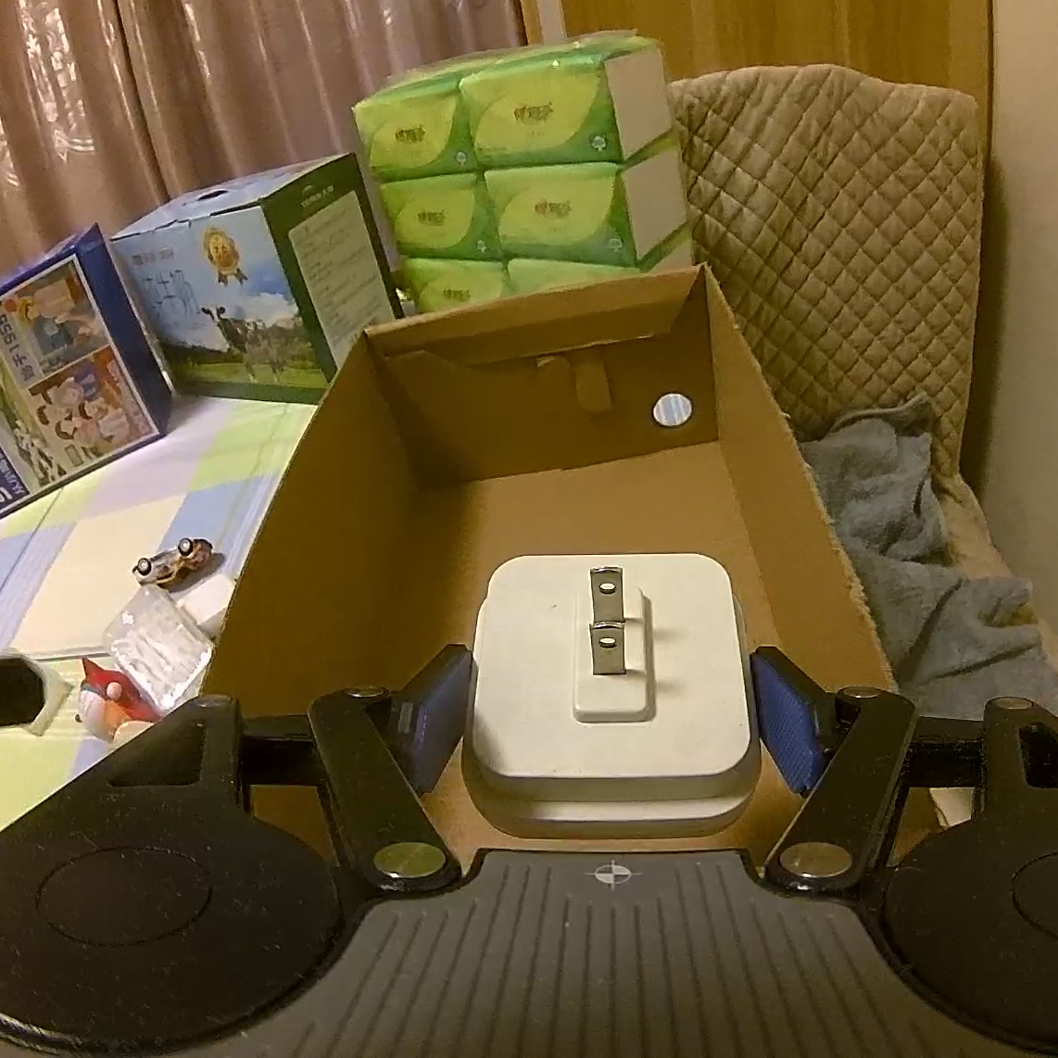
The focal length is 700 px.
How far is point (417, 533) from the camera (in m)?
0.427
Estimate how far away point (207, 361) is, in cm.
61.0
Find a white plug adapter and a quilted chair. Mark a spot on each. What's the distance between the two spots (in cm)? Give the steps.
White plug adapter: pixel (610, 688), depth ≈ 11.4 cm
Quilted chair: pixel (837, 244), depth ≈ 68.2 cm
Difference in the image plane ≈ 38.6 cm
Depth difference = 68.2 − 11.4 = 56.8 cm
Total distance = √(difference in the image plane² + depth difference²) = √(38.6² + 56.8²) = 68.7 cm
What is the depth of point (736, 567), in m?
0.377
